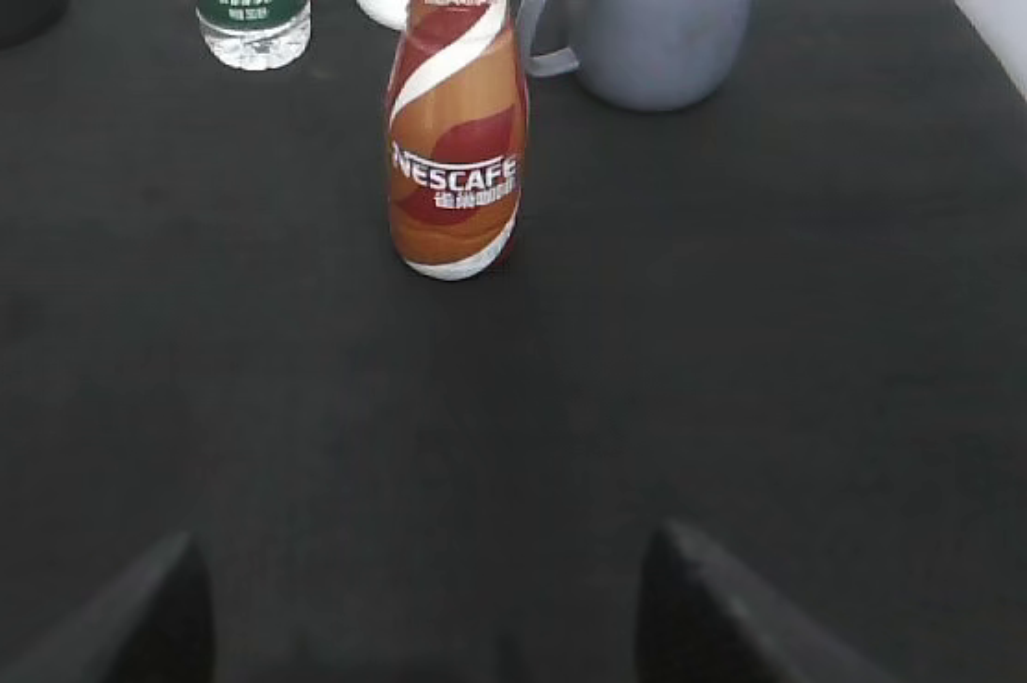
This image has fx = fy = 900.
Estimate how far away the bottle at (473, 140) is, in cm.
31.7
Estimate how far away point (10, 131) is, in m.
0.42
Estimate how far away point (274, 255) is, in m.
0.38
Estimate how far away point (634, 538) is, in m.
0.30
